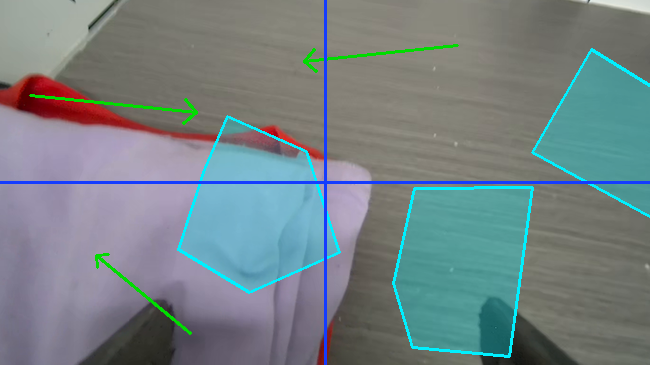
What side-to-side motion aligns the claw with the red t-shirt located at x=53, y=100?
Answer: 16.6 cm to the left.
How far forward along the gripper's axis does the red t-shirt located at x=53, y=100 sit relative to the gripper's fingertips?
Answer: ~13.0 cm.
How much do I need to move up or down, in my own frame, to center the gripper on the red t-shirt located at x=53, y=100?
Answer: 1.9 cm up.
